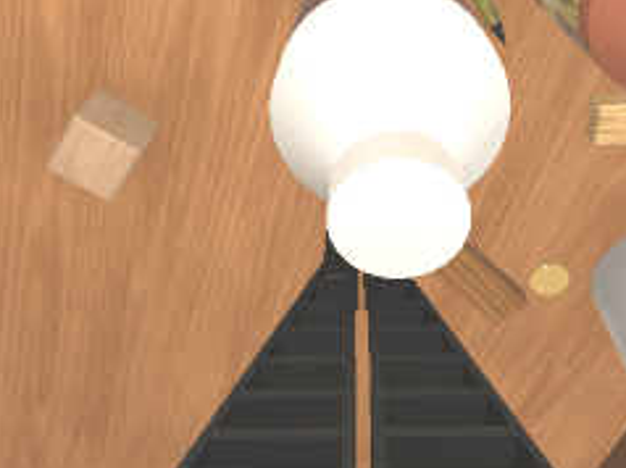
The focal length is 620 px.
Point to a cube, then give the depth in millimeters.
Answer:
(101, 145), 283 millimeters

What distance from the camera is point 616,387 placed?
1.303ft

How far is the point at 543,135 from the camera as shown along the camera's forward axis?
298mm

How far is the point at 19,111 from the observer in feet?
1.027

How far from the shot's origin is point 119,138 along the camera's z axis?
0.284 metres

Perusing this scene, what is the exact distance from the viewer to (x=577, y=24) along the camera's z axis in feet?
0.646

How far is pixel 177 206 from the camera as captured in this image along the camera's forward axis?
34.0 cm

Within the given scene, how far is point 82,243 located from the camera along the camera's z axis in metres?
0.359

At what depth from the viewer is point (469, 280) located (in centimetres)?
33.9

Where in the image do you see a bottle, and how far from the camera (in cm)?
[382, 88], 14.0 cm

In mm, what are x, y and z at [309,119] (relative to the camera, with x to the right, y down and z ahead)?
(-1, -29, 153)
